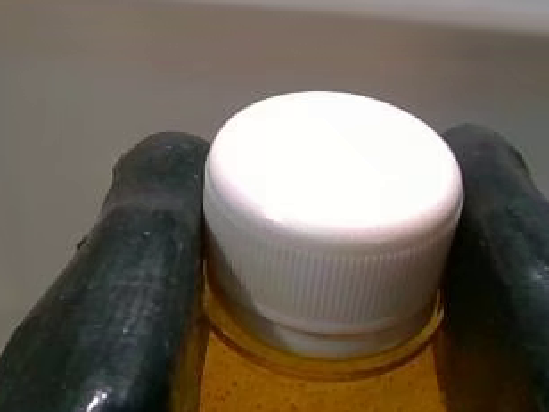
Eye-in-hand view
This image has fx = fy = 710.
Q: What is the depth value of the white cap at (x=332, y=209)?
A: That's 7.0 centimeters.
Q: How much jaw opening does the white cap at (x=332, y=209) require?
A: 2.6 centimeters wide.
